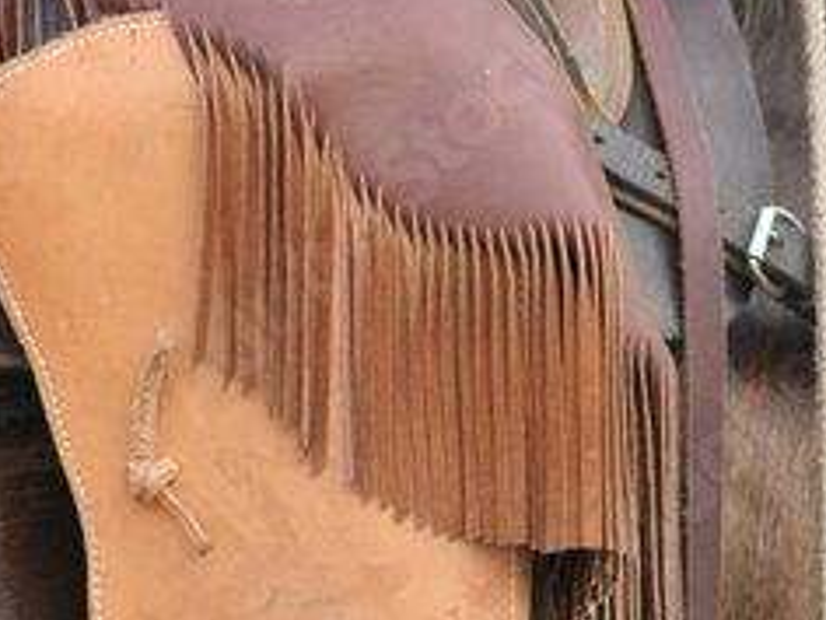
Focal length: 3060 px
Operator: Could you tell me how far apart the spot at (x=733, y=551) and the leather fringe seen at (x=439, y=352) really are? (in m) Return JSON.
Robot: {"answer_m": 0.22}
Operator: need distance the spot at (x=47, y=278) to the spot at (x=740, y=120)
(in m) Return JSON.
Robot: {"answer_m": 0.37}
Operator: Could you estimate how far the spot at (x=47, y=253) is from the camera? (in m) Return JSON.
Robot: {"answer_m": 1.29}
Operator: Give me the range from the camera to the leather fringe seen at (x=439, y=352). (in m) Return JSON.
Robot: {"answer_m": 1.31}
